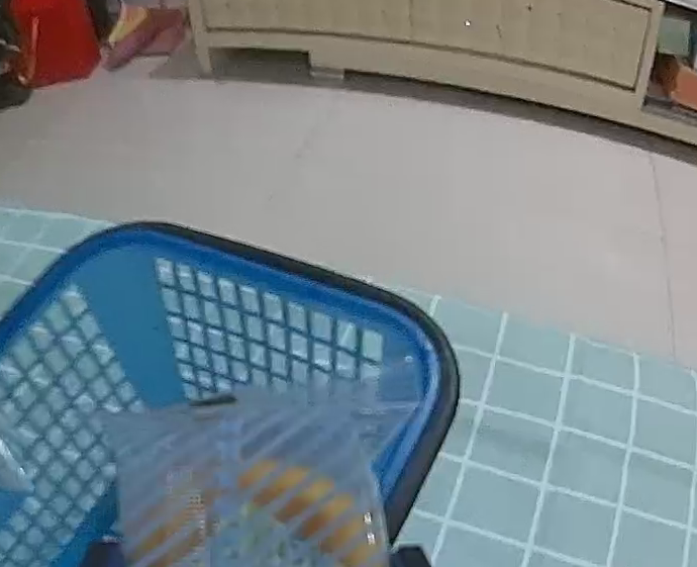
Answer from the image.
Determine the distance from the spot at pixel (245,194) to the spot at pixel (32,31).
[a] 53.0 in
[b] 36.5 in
b
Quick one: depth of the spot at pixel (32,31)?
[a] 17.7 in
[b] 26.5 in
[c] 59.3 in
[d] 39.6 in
c
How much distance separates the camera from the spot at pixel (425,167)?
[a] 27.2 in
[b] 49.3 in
b
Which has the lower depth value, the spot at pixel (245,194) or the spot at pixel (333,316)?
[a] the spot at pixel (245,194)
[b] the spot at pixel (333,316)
b
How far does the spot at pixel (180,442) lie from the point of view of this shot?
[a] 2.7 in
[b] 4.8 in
b
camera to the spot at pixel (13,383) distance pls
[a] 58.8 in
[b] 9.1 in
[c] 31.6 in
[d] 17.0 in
b
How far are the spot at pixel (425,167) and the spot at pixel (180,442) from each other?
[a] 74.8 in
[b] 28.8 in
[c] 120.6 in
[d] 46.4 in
d
